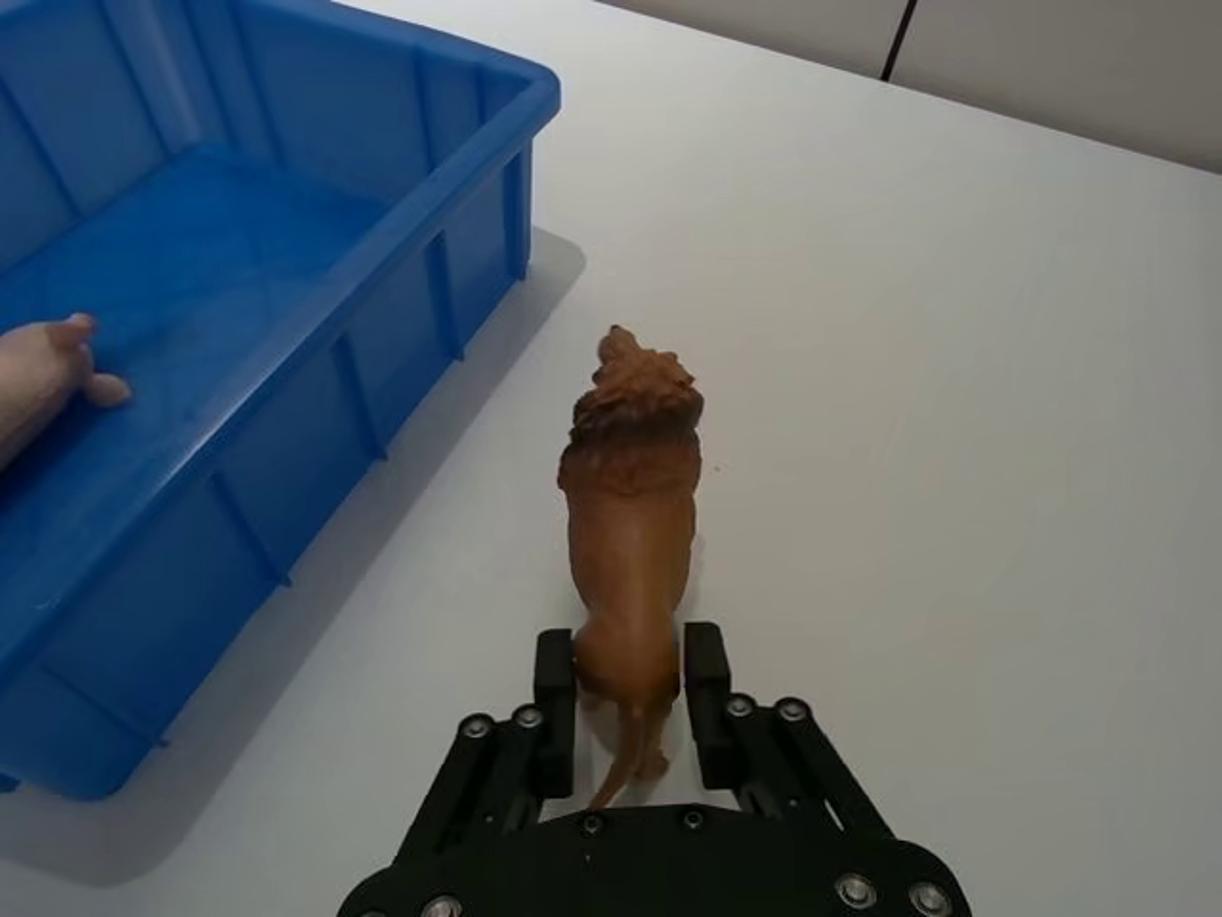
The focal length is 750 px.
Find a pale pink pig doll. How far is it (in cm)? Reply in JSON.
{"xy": [44, 358], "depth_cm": 21.3}
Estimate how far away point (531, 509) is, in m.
0.222
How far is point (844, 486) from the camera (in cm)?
23.7
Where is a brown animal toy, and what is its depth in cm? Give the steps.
Position in the image: (631, 463)
Edges: (571, 564), (687, 575)
Span in the image = √((687 − 571)² + (575 − 564)²) = 117 px
Real span ≈ 2.7 cm
Depth = focal length × real span ÷ span in the image = 750 × 2.7 ÷ 117 = 17.3 cm
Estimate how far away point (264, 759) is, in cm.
17.5
